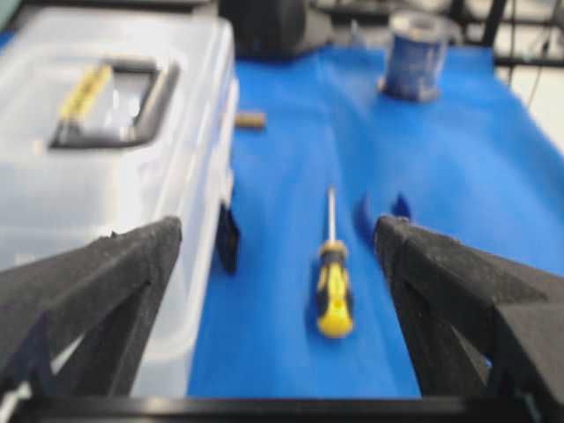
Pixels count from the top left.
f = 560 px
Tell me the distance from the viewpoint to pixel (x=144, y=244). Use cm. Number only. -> 13.4
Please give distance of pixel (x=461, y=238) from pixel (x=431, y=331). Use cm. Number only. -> 38.5
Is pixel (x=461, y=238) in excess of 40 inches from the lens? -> no
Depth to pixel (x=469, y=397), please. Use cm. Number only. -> 12.0
